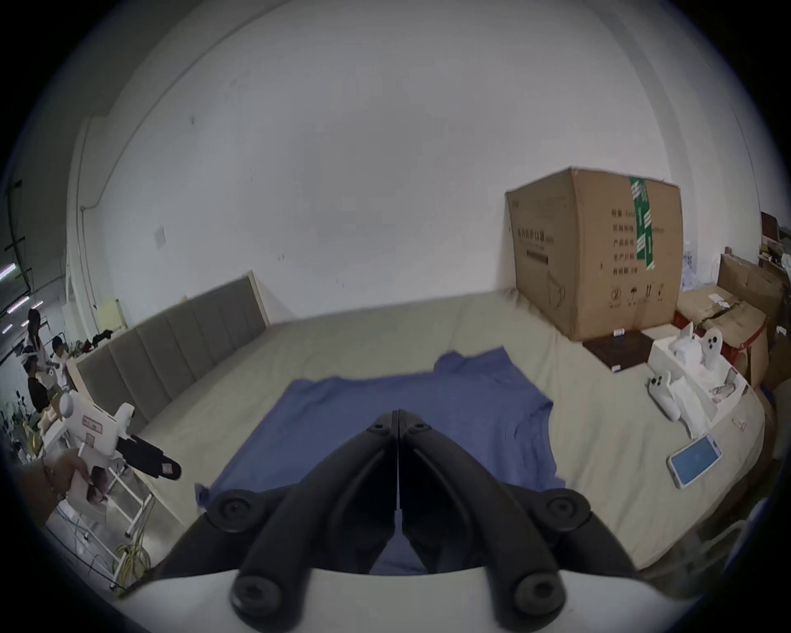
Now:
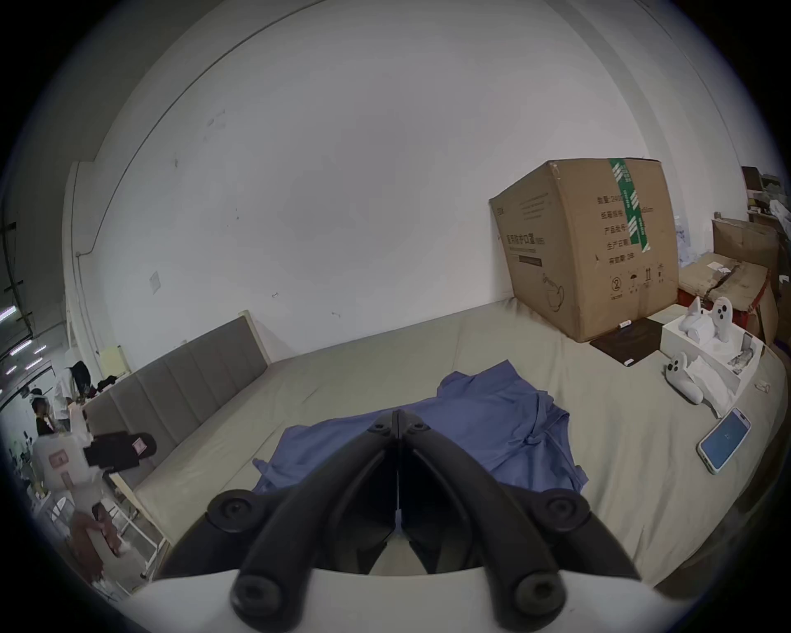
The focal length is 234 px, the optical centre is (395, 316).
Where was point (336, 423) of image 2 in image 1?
[334, 387]
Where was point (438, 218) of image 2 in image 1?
[453, 201]
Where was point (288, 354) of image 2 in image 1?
[288, 317]
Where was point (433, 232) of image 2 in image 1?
[446, 214]
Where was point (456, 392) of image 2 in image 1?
[451, 369]
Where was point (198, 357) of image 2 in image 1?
[199, 314]
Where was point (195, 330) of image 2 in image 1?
[196, 286]
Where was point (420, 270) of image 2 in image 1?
[428, 249]
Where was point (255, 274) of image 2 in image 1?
[263, 235]
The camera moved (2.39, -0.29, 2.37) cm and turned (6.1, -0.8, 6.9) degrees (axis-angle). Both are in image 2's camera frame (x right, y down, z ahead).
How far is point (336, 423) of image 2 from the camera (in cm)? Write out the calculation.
Match in image 1: (334, 387)
Lens distortion: too large to triangulate
Depth by eye ≈ 55.2 cm
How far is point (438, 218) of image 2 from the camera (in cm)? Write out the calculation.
Match in image 1: (453, 201)
Lens distortion: too large to triangulate
Depth by eye ≈ 103.7 cm
